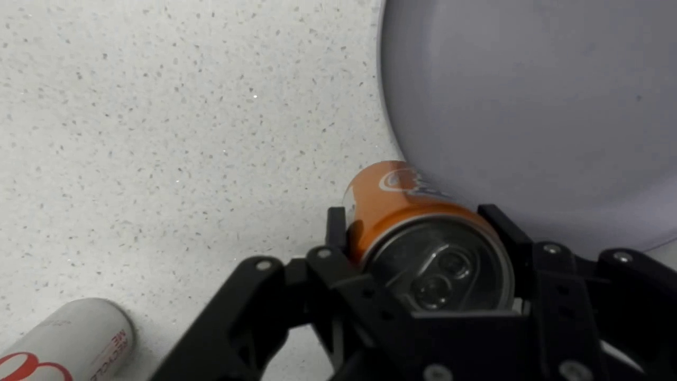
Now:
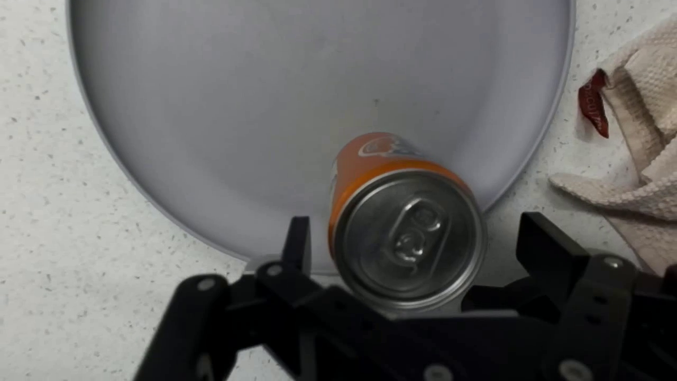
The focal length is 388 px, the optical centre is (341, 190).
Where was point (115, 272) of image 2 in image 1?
hidden
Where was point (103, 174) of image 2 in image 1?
hidden
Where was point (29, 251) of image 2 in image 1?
hidden
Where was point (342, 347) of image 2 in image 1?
on the gripper
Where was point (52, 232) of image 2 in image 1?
hidden
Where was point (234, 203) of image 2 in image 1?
hidden
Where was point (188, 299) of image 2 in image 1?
on the gripper
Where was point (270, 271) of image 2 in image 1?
on the gripper
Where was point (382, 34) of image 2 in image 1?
[644, 62]
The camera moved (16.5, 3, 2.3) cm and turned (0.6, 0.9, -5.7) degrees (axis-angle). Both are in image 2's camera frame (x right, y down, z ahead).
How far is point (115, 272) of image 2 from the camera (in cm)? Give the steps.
Same point in image 1: hidden, so can't triangulate
Depth by eye: about 24.9 cm
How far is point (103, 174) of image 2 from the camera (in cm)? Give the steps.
Same point in image 1: hidden, so can't triangulate
Depth by eye: about 23.4 cm
